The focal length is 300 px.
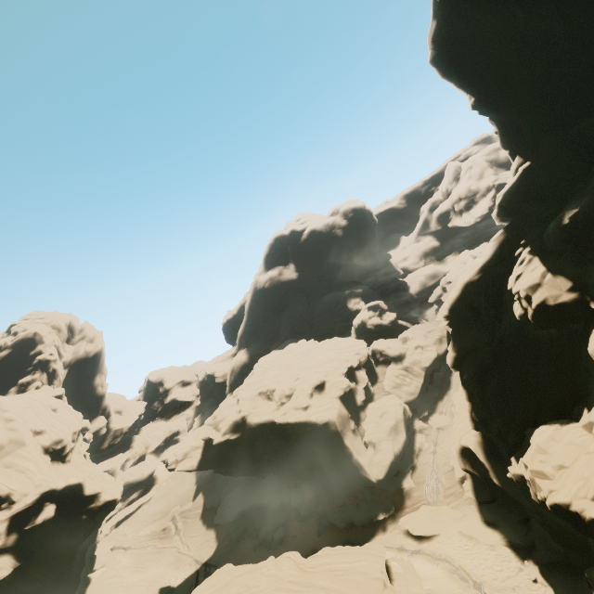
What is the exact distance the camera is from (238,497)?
49.7 meters

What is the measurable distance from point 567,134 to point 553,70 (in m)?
3.30

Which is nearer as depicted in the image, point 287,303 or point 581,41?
point 581,41

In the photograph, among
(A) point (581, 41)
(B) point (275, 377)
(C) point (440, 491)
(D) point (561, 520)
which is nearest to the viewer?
(A) point (581, 41)

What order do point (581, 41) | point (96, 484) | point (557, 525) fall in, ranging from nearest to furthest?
point (581, 41)
point (557, 525)
point (96, 484)

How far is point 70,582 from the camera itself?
1346 inches

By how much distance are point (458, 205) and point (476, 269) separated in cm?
6621

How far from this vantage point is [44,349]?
61312 millimetres

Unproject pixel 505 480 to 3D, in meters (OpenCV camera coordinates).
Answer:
(16.77, 14.75, 23.91)

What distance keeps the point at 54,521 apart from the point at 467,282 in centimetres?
4895

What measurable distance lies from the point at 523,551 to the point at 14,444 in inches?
2220

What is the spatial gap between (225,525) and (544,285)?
56692mm

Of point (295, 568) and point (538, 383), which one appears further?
point (295, 568)

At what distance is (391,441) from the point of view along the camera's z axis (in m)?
35.8

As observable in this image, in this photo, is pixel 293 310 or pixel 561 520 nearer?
pixel 561 520

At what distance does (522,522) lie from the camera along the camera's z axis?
23.7m

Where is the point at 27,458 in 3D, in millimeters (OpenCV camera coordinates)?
(-34270, 20586, 37750)

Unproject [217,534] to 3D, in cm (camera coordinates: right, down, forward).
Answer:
(-1361, 4067, 5094)

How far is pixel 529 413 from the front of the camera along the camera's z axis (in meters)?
19.8

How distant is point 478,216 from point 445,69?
57.5 m

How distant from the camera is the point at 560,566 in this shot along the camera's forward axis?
19.8 meters

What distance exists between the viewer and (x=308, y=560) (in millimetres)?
23953

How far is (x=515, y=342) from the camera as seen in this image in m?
20.1
